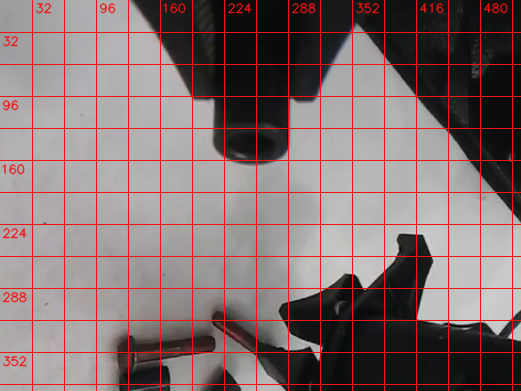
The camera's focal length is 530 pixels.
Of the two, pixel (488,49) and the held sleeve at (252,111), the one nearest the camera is the held sleeve at (252,111).
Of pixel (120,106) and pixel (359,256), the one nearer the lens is pixel (120,106).
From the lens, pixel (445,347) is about 23.5 cm away.
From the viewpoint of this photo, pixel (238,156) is 11.2 cm away.
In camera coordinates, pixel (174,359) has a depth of 34.1 cm.
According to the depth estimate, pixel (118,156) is 30.4 cm from the camera.
